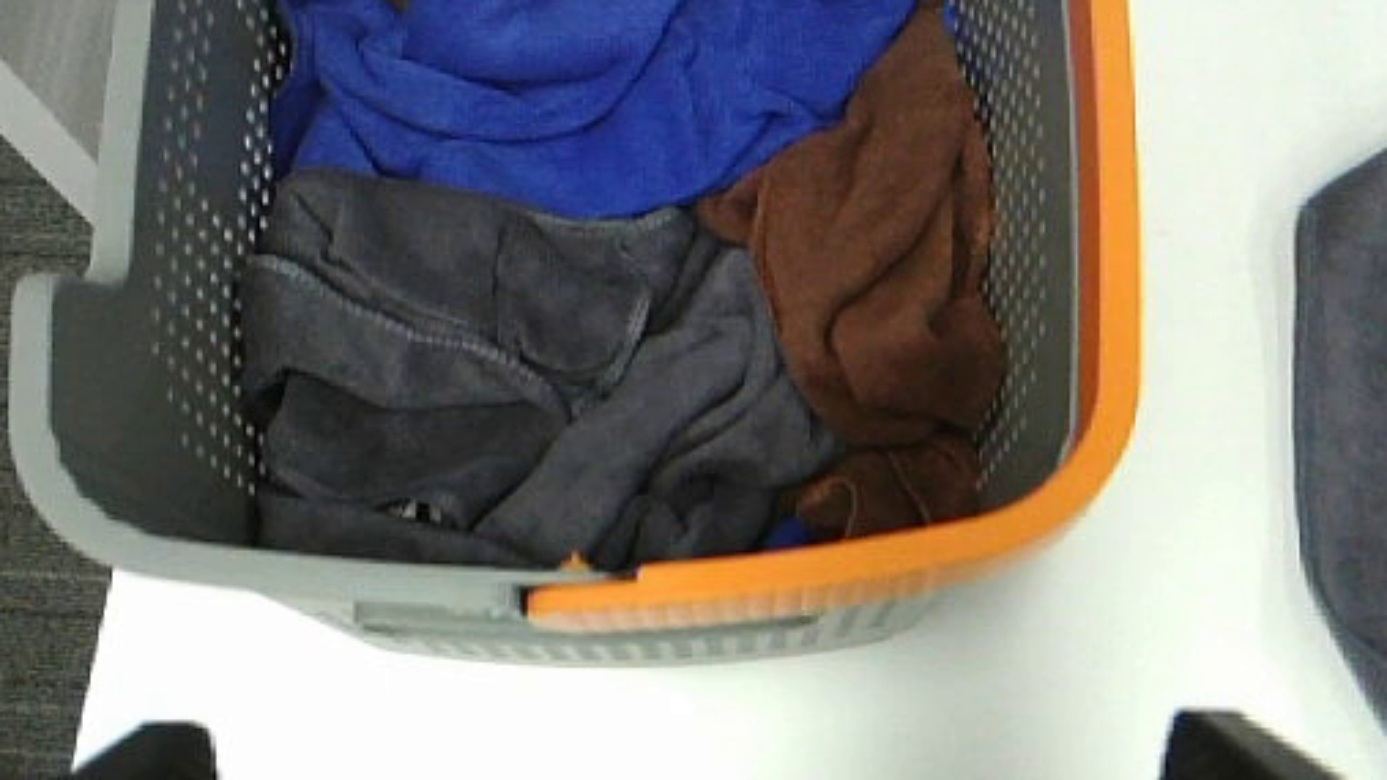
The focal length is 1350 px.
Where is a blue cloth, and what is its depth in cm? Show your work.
Position in the image: (611, 58)
Edge pixels: (294, 38), (893, 38)
Size in the image = 893 - 294 = 599 px
Actual size ≈ 21.1 cm
Depth = focal length * actual size / size in the image = 1350 * 21.1 / 599 = 47.6 cm
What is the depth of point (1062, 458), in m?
0.311
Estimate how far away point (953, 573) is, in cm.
30.6
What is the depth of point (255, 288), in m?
0.434
